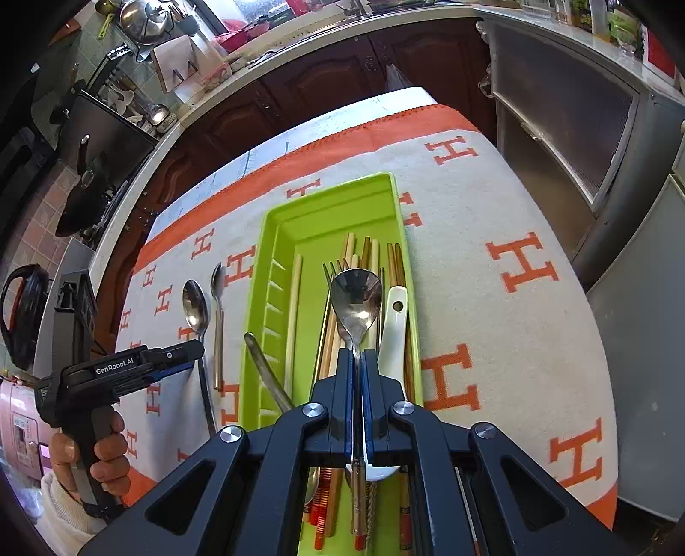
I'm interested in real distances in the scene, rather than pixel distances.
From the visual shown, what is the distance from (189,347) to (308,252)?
0.477ft

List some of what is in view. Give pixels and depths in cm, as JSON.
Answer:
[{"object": "steel spoon", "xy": [356, 294], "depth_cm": 13.9}, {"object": "white ceramic spoon", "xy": [394, 334], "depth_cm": 14.6}, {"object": "green slotted tray", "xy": [266, 256], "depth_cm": 20.9}, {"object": "steel handle", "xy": [268, 372], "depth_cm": 16.6}]

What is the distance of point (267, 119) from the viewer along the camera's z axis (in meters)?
0.73

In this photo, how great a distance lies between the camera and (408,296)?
14.2 cm

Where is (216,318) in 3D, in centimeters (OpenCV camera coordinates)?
(-14.7, 2.6, 25.1)

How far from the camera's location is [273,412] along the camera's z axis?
172 mm

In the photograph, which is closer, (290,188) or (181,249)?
(290,188)

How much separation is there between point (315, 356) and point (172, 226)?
0.44 metres

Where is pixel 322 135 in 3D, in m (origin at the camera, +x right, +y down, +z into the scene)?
(-0.049, -0.243, 0.349)

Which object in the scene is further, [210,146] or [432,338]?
[210,146]

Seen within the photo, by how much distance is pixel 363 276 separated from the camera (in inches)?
5.66

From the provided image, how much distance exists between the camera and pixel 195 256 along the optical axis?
32.9 cm

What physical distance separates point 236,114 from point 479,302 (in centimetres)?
96.0

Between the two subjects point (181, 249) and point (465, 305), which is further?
point (181, 249)

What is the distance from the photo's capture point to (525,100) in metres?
0.44

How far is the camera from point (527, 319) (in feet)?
0.50

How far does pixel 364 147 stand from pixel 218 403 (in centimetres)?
32.8

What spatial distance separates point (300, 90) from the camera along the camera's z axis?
2.135 feet
